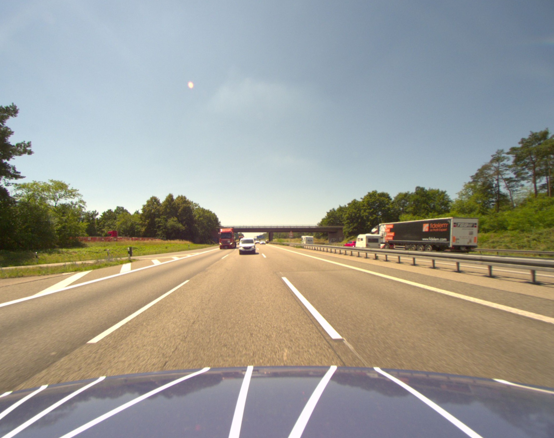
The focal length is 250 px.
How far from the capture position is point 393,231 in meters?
36.5

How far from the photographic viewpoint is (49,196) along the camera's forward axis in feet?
88.0

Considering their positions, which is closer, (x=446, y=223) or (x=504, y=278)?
(x=504, y=278)

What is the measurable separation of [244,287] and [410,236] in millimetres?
30079

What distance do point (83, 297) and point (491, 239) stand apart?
30.9 meters

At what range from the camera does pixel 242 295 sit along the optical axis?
23.4 feet

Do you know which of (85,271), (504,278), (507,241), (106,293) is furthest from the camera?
(507,241)

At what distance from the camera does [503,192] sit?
53.5m

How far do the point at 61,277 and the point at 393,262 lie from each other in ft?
59.5

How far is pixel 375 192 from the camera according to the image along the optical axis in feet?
273

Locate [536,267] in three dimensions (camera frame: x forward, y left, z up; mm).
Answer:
(7754, -7258, -1446)

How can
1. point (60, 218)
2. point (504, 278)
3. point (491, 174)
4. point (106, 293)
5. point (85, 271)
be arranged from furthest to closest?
point (491, 174)
point (60, 218)
point (85, 271)
point (504, 278)
point (106, 293)

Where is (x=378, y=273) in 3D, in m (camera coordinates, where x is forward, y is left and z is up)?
(11.16, -4.33, -2.42)

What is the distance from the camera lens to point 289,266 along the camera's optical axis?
1437 cm

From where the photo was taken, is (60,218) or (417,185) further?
(417,185)

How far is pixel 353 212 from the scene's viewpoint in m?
83.1

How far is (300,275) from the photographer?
35.6 feet

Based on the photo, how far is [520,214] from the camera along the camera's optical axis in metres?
37.3

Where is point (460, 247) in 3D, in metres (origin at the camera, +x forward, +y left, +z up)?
(26.16, -17.70, -2.99)

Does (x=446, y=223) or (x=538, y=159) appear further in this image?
(x=538, y=159)

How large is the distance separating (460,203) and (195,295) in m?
62.2

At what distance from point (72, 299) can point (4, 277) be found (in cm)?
727

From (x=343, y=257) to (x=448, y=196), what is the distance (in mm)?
82846
